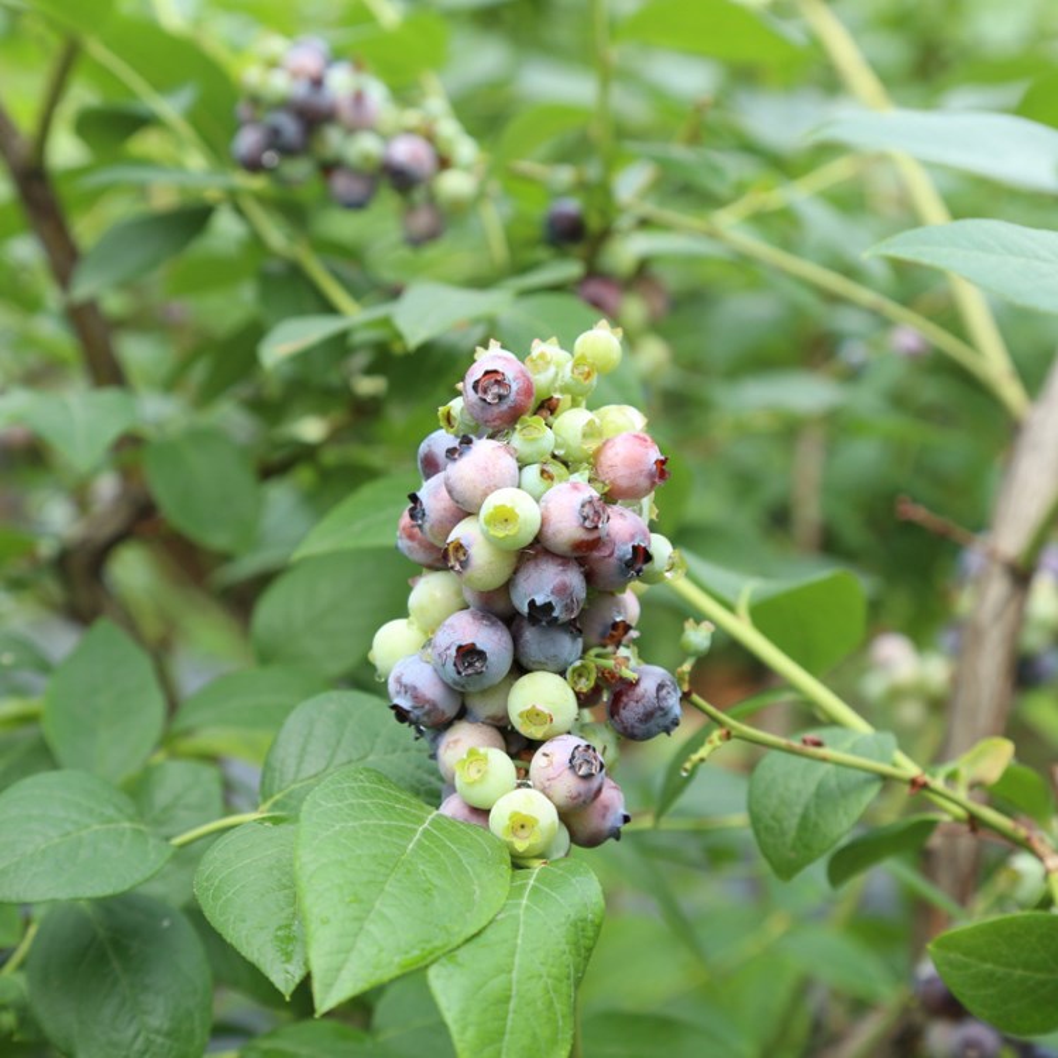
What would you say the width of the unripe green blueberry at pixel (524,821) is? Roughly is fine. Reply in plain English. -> Close to 1 centimeter.
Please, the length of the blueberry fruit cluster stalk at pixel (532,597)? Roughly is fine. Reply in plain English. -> 9 centimeters, roughly.
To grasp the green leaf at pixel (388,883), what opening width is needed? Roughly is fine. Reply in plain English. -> Something like 3 centimeters.
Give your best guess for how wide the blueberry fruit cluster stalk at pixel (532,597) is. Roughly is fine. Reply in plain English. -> About 4 centimeters.
